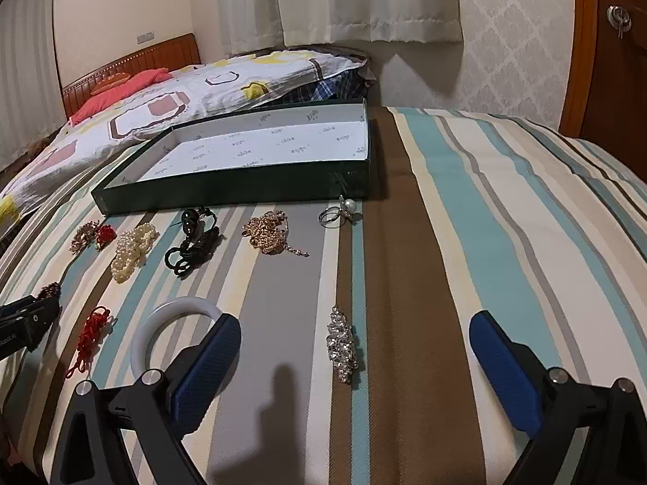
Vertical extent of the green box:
4 centimeters
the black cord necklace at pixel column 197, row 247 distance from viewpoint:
19 centimeters
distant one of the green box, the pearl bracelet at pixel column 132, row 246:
the green box
